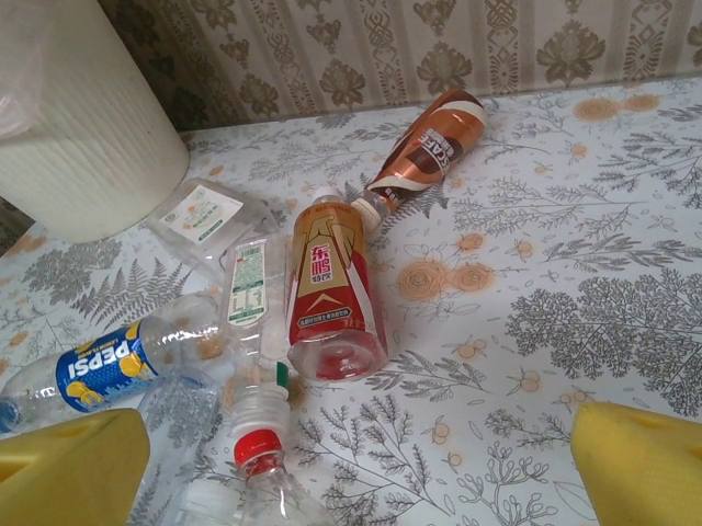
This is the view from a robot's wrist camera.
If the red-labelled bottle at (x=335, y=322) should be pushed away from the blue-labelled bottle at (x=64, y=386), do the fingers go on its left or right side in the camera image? left
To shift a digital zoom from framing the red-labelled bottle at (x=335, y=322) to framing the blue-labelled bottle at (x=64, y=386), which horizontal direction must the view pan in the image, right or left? left
